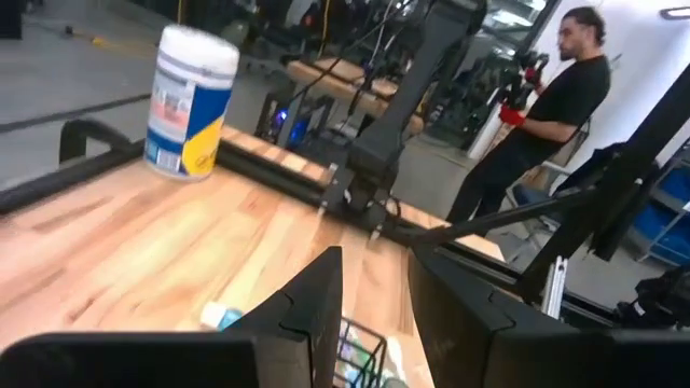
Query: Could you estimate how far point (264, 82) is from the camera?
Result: 441.0 centimetres
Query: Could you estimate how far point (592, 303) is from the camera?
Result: 69.7 centimetres
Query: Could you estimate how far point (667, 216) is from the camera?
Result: 379.5 centimetres
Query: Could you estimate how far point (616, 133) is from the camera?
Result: 385.4 centimetres
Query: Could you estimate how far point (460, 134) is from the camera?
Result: 437.8 centimetres
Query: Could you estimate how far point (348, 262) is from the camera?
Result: 54.8 centimetres
